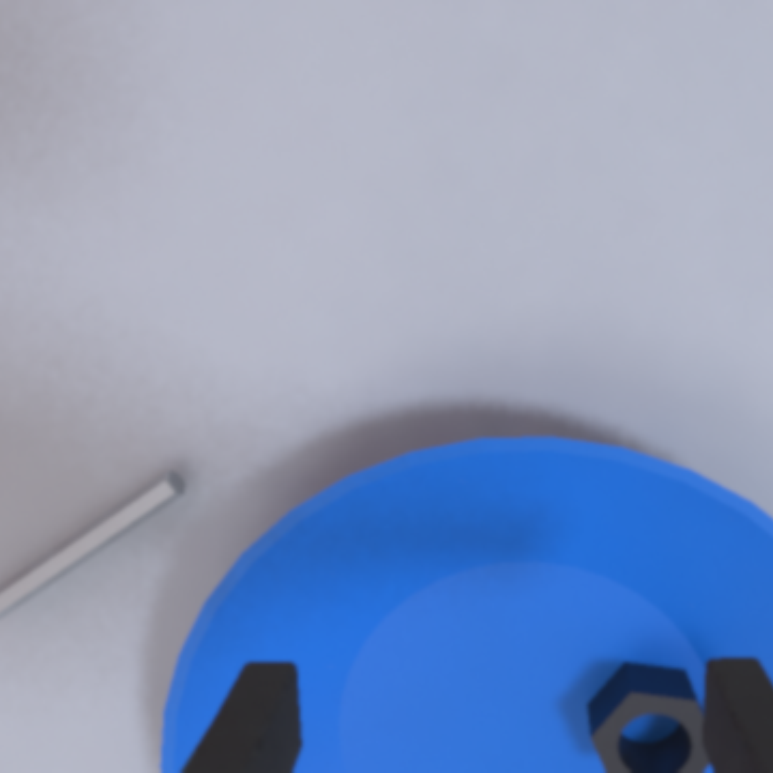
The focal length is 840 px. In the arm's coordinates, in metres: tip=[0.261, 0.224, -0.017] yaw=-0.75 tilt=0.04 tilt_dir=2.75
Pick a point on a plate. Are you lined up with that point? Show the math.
Plate: at (527, 613)
Where the gripper would land: (510, 549)
Gap right in the picture ≈ 0.004 m
Gap up in the picture ≈ -0.018 m
Picture right, in the arm's axes = (cos(yaw), sin(yaw)) = (cos(-0.75), sin(-0.75)) = (0.732, -0.682)
Picture up, in the arm's axes = (-sin(yaw), cos(yaw)) = (0.682, 0.732)
Move = gap right · picture right + gap up · picture up = 0.004 · (0.732, -0.682) + (-0.018) · (0.682, 0.732) = (-0.009, -0.016) m
New position = tip + move = (0.261, 0.224) + (-0.009, -0.016) = (0.252, 0.208) m
Distance to move = √((-0.009)² + (-0.016)²) = 0.018 m
Lined up (within 0.02 m)? 0.018 < 0.02, so yes
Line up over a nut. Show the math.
Nut: at (647, 696)
Where the gripper would land: (510, 549)
Gap right in the picture ≈ 0.031 m
Gap up in the picture ≈ -0.031 m
Picture right, in the arm's axes = (cos(yaw), sin(yaw)) = (cos(-0.75), sin(-0.75)) = (0.732, -0.682)
Picture up, in the arm's axes = (-sin(yaw), cos(yaw)) = (0.682, 0.732)
Move = gap right · picture right + gap up · picture up = 0.031 · (0.732, -0.682) + (-0.031) · (0.682, 0.732) = (0.002, -0.044) m
New position = tip + move = (0.261, 0.224) + (0.002, -0.044) = (0.263, 0.180) m
Distance to move = √(0.002² + (-0.044)²) = 0.044 m
Already lined up (within 0.02 m)? 0.044 ≥ 0.02, so no
